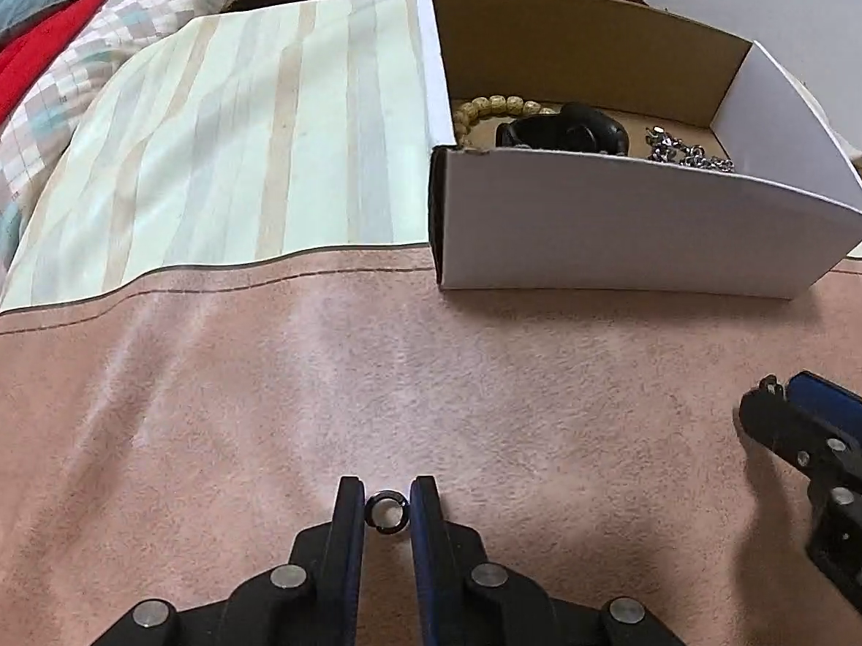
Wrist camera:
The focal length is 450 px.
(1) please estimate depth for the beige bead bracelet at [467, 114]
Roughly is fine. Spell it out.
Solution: eighteen centimetres
